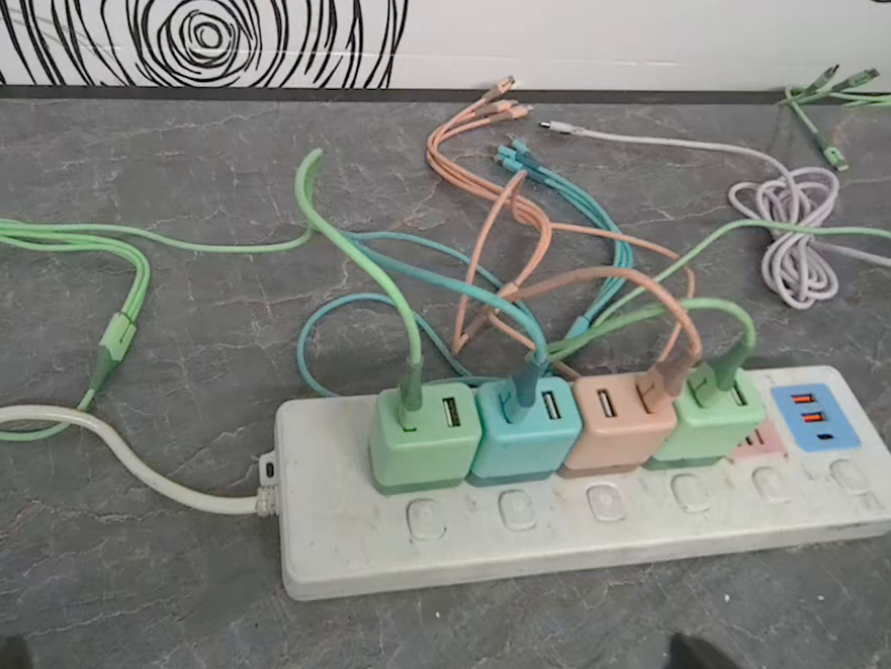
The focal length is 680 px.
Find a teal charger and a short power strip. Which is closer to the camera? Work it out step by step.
Teal charger: at (527, 434), depth ≈ 27.0 cm
Short power strip: at (783, 493), depth ≈ 31.4 cm
Depths: 27.0 < 31.4
Closer to the camera: teal charger
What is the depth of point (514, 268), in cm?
42.5
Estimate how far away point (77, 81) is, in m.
0.523
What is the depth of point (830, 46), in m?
0.576
